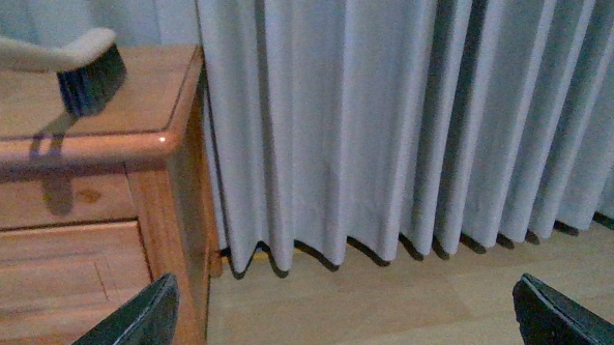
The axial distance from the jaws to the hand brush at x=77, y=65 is 34.3 cm.
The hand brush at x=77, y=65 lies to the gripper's left.
